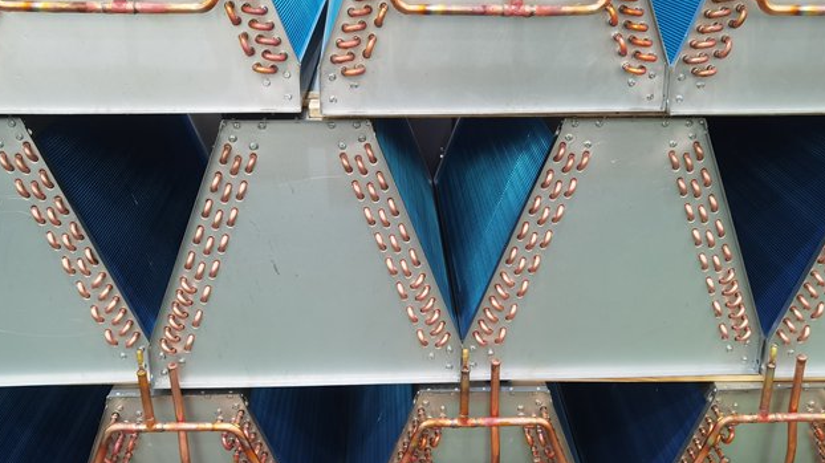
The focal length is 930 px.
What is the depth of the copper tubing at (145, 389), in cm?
165.0
